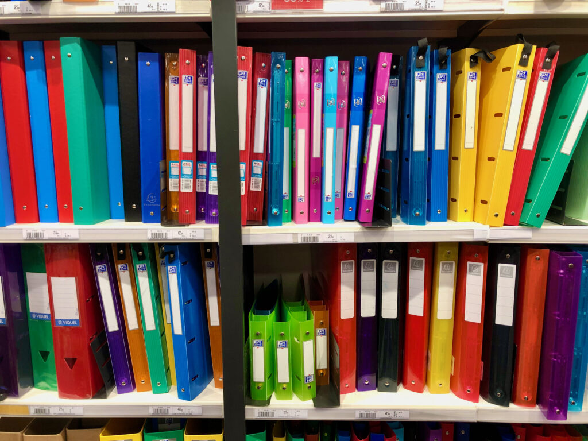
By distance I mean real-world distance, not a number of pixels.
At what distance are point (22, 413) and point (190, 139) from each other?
3.16 ft

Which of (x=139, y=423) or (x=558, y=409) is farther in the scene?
(x=139, y=423)

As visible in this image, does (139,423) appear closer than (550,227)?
No

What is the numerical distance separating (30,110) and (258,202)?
70cm

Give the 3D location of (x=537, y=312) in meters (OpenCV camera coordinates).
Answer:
(0.70, 0.26, 1.04)

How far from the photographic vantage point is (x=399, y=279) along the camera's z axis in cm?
109

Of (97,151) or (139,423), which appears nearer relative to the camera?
(97,151)

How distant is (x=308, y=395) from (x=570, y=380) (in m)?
0.76

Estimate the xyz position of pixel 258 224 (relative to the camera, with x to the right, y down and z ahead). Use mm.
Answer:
(-104, 12, 1041)

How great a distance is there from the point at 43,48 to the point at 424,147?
1088 mm

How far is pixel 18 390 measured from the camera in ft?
3.59

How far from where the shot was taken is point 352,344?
1.10m

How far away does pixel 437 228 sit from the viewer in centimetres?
100

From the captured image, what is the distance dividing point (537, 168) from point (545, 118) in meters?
0.18

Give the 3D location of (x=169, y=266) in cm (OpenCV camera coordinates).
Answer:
(-36, 13, 104)

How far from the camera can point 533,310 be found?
1039 mm

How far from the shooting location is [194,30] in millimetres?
1261

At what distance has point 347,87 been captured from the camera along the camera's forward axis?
3.31ft

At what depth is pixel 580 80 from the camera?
0.97 metres

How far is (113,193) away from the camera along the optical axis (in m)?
1.08

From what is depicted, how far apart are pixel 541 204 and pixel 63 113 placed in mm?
1362
